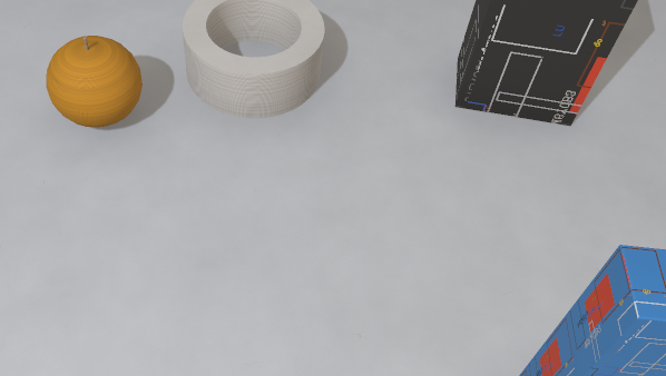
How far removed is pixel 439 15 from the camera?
65.3cm

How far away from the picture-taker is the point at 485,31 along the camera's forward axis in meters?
0.515

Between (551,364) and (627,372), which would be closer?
(627,372)

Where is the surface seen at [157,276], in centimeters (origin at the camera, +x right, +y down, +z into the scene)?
(-11.6, 5.9, 45.4)

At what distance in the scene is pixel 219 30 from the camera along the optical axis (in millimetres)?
579

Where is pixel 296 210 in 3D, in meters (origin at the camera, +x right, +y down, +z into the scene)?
(-0.026, 0.016, 0.498)

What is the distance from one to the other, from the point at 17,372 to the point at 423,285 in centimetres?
26.1

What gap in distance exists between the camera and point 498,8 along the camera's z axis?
498 millimetres

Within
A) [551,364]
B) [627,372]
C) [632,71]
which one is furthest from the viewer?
[632,71]

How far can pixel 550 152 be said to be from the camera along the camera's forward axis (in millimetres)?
557

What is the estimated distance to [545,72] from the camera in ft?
1.762

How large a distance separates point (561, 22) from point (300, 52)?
7.52 inches

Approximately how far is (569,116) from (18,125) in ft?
1.431

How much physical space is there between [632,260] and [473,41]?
0.281 meters

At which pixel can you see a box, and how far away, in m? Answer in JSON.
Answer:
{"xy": [552, 9], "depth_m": 0.493}

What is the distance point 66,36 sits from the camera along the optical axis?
23.16 inches

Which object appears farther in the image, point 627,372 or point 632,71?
point 632,71

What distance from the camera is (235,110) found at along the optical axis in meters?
0.544
